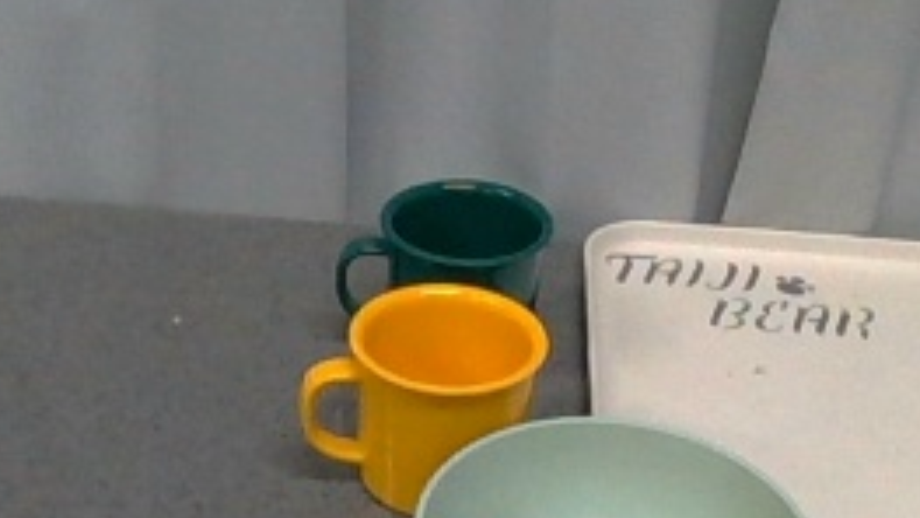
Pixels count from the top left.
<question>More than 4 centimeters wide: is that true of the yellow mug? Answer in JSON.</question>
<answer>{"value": true}</answer>
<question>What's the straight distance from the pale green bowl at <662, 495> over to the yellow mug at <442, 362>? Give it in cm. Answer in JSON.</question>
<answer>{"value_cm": 11.3}</answer>
